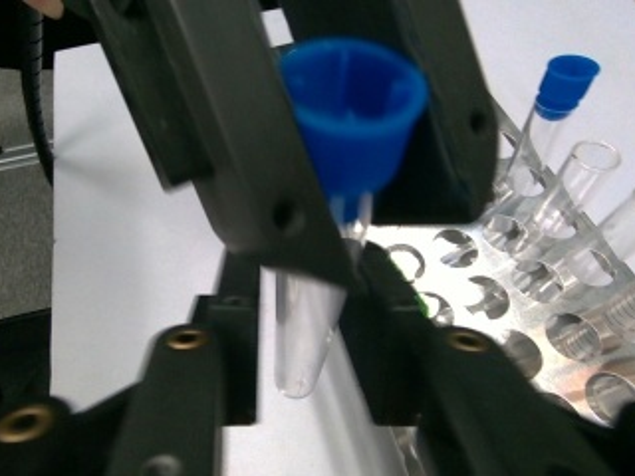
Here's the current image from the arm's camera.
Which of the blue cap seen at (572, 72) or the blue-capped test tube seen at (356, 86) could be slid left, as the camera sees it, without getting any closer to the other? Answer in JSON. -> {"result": "the blue-capped test tube"}
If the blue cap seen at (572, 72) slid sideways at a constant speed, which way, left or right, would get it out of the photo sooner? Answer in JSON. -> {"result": "right"}
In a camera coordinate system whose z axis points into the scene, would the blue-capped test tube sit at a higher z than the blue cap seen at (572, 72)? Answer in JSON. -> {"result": "no"}
